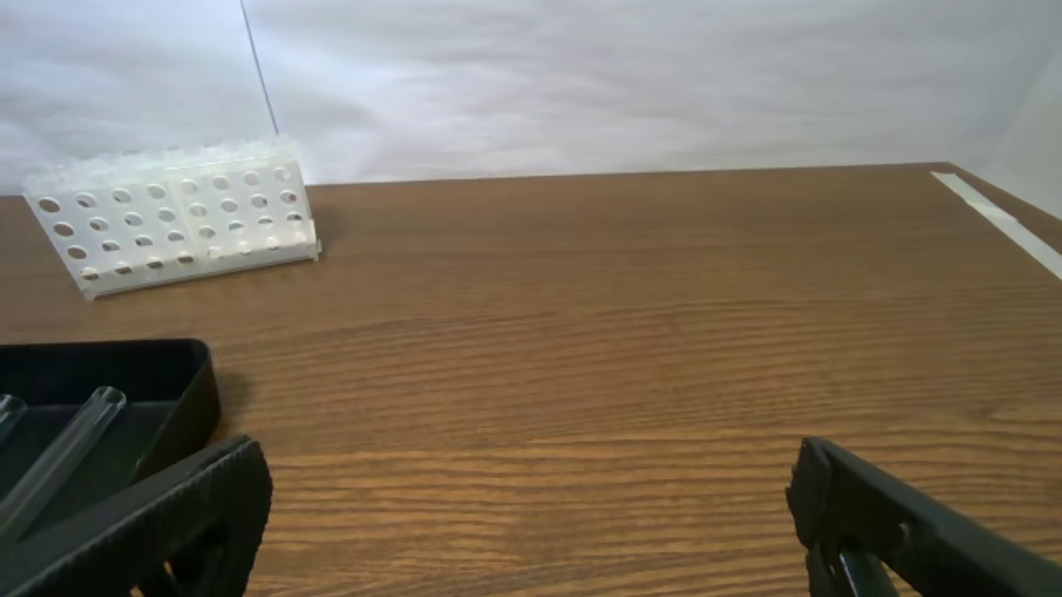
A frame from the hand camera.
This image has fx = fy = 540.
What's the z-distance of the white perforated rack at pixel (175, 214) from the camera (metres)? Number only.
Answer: 0.404
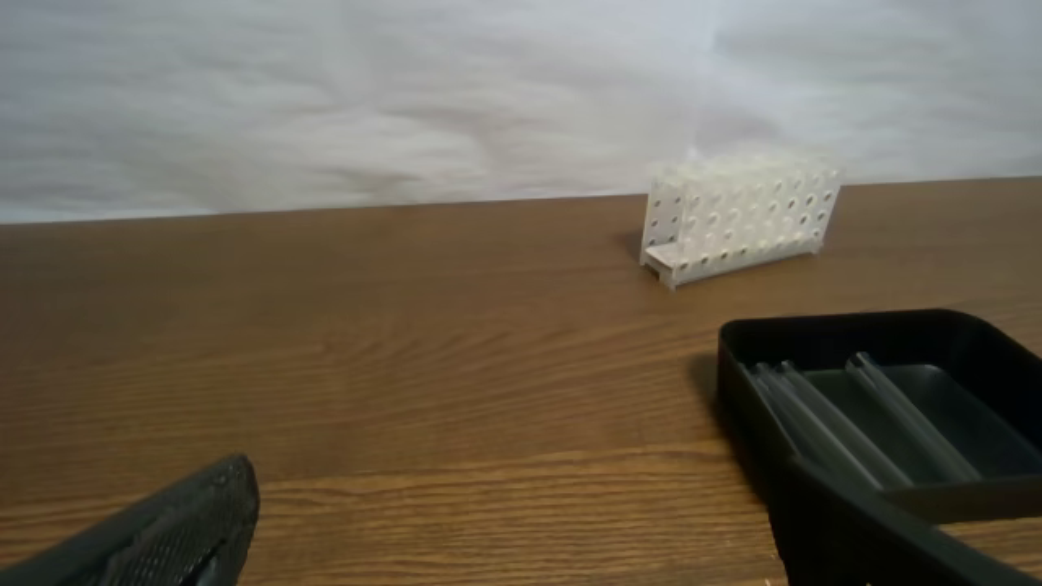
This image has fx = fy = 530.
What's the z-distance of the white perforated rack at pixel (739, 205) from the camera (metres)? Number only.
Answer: 0.437
